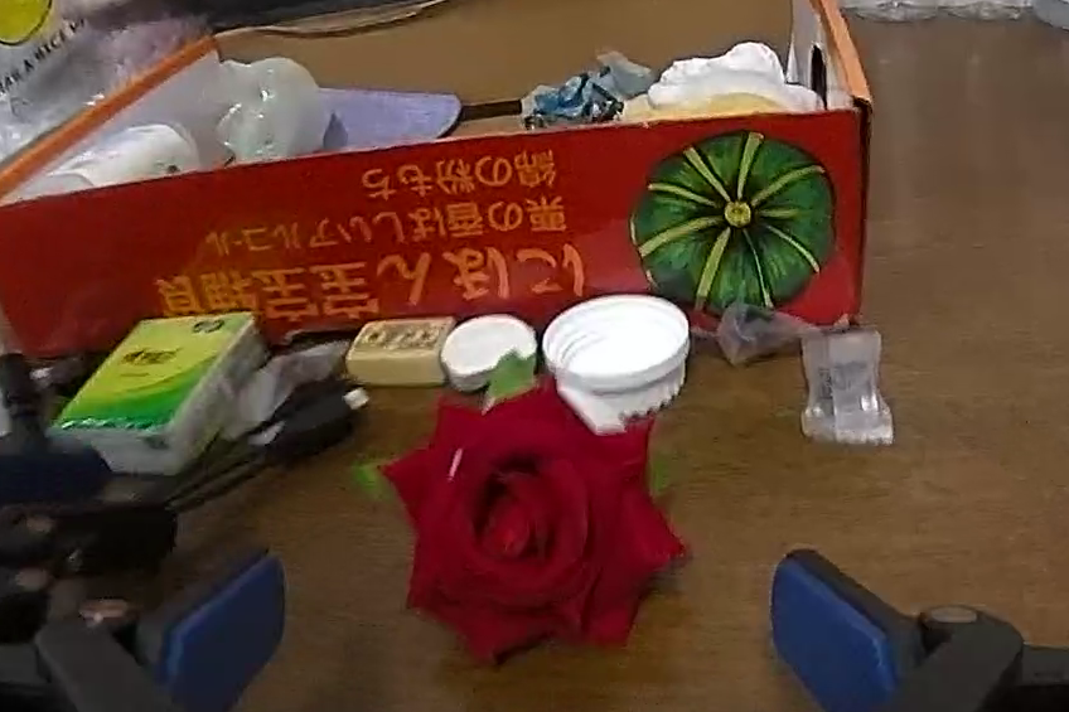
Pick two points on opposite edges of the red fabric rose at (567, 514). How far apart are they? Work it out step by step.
True size ≈ 4.9 cm
Edge pixels: (415, 544), (652, 499)
Size in the image = √((652 - 415)² + (544 - 499)²) = 241 px
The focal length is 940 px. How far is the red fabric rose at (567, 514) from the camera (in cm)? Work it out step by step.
Depth = focal length · true size / size in the image = 940 · 4.9 / 241 = 19.1 cm
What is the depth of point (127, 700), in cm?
7.2
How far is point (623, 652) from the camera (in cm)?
19.0
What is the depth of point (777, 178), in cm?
25.1
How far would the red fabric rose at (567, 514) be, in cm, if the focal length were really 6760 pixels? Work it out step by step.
Depth = focal length · true size / size in the image = 6760 · 4.9 / 241 = 137.4 cm
